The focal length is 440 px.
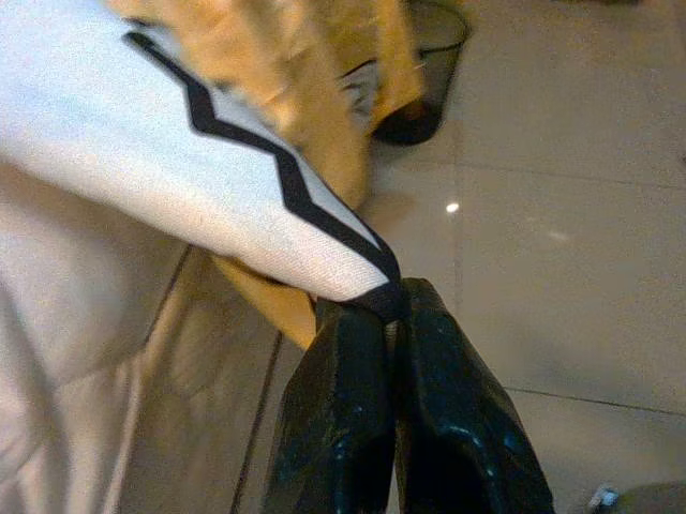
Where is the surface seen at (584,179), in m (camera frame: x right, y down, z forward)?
(0.517, -0.179, 0.957)

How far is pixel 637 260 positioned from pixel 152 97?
974 millimetres

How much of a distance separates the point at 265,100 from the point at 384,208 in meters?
0.593

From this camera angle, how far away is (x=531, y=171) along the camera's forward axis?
960 millimetres

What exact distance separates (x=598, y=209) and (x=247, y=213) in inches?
39.19

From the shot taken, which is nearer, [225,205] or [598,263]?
[225,205]

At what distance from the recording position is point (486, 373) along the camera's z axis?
7.0cm

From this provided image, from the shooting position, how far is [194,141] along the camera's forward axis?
0.305ft

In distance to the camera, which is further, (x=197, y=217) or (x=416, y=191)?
(x=416, y=191)

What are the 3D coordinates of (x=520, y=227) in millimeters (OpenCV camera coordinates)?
(345, -66, 881)

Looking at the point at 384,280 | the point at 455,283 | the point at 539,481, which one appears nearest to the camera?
the point at 539,481

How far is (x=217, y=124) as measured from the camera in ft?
0.319

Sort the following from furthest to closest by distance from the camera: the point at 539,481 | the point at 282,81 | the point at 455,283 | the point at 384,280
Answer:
the point at 455,283, the point at 282,81, the point at 384,280, the point at 539,481

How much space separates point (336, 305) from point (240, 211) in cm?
2.7

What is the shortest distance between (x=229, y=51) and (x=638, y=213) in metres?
0.934

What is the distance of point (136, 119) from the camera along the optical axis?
3.75 inches

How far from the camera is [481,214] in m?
0.892

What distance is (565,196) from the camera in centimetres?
92.8

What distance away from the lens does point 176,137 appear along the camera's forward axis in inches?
3.68

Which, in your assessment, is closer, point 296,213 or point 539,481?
point 539,481

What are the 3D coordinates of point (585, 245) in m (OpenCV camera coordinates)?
(0.470, -0.030, 0.867)

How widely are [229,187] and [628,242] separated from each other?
98.1cm

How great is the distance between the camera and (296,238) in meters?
0.084
